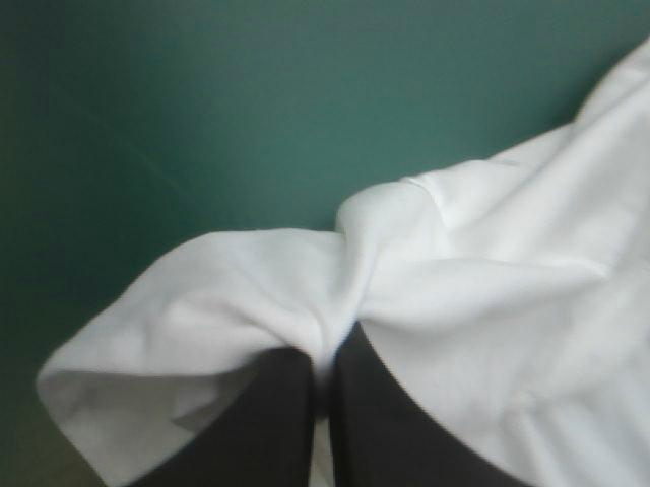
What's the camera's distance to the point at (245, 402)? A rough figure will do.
about 8 cm
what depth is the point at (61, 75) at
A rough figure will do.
about 24 cm
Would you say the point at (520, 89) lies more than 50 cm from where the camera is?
no
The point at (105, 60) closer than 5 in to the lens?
no
